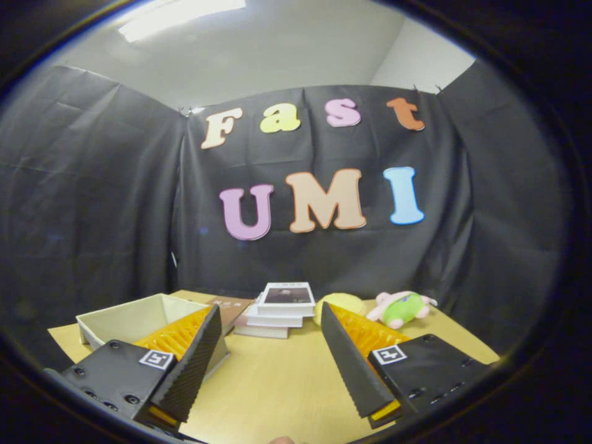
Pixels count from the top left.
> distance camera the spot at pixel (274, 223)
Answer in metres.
It's about 1.031 metres away.
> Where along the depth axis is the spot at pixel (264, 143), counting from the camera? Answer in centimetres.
Roughly 109.4 centimetres from the viewpoint.
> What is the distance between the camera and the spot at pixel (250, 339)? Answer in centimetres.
About 45.7 centimetres.
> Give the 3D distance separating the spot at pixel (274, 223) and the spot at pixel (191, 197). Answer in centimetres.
It's about 55.4 centimetres.
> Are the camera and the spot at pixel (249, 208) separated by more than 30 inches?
yes
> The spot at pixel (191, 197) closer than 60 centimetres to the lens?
no
